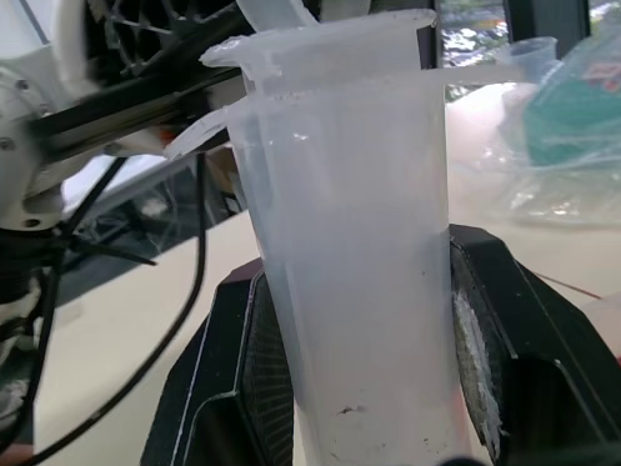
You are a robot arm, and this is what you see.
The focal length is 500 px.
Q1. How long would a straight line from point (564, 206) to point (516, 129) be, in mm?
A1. approx 104 mm

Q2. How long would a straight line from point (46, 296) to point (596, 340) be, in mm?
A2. approx 251 mm

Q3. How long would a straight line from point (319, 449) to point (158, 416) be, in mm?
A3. approx 39 mm

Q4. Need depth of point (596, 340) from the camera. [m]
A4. Roughly 0.062 m from the viewpoint.

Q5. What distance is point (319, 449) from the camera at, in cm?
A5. I'd estimate 9.0 cm.

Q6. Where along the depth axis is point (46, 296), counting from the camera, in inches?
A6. About 9.7 in from the camera.

